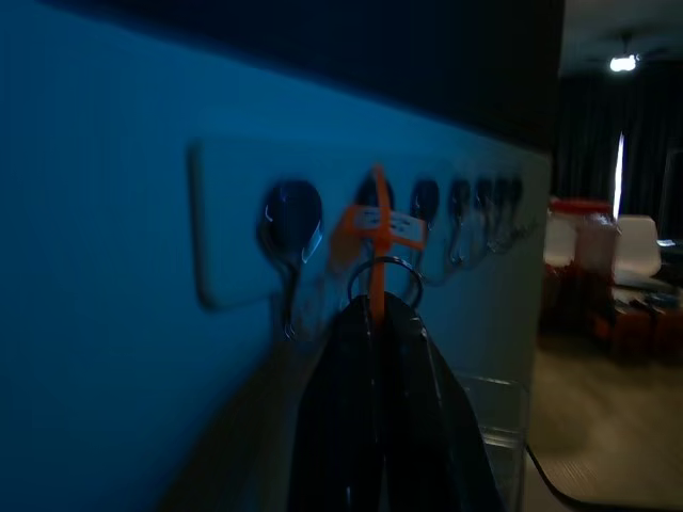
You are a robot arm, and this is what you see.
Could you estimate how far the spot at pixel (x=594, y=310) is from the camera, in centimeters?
80cm
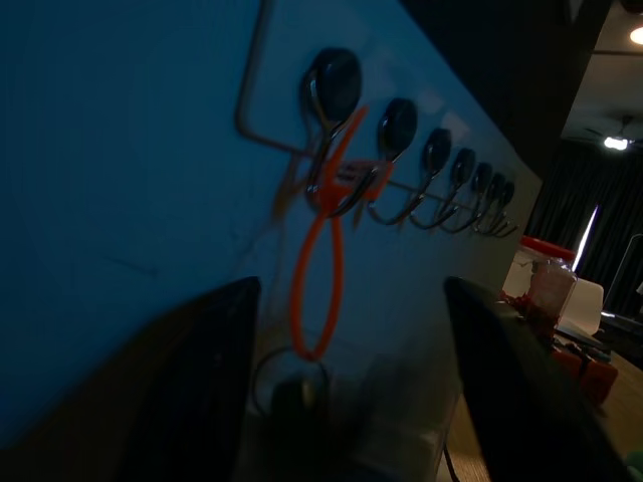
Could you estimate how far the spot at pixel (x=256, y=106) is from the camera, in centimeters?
10cm
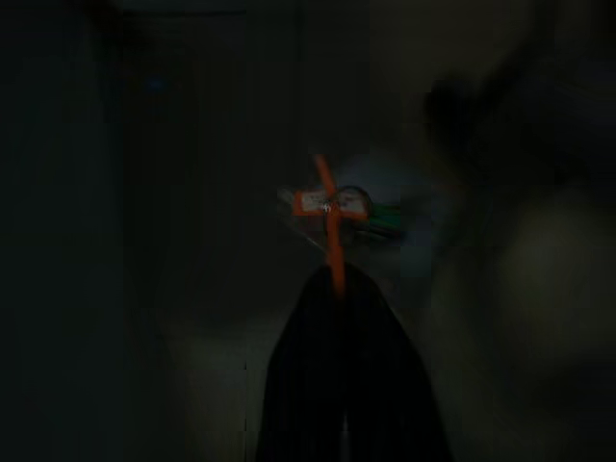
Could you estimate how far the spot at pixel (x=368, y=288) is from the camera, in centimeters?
9cm
